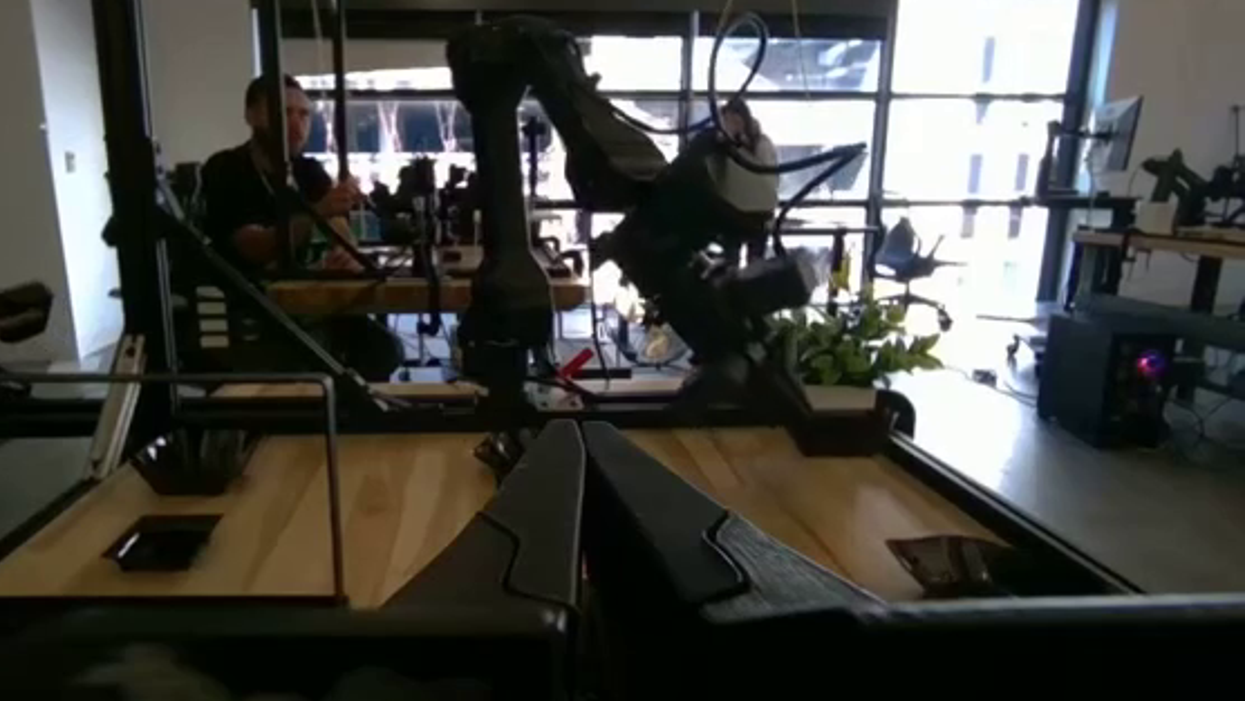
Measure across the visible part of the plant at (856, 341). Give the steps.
True size ≈ 7.9 cm
Edge pixels: (847, 306), (869, 387)
Apparent size = √((869 - 847)² + (387 - 306)²) = 84 px
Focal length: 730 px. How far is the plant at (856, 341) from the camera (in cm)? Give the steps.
Distance = focal length · true size / apparent size = 730 · 7.9 / 84 = 68.7 cm
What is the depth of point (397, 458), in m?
0.701
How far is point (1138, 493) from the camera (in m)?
2.611
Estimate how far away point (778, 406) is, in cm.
55.1
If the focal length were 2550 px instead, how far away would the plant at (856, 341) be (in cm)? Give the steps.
Distance = focal length · true size / apparent size = 2550 · 7.9 / 84 = 239.8 cm
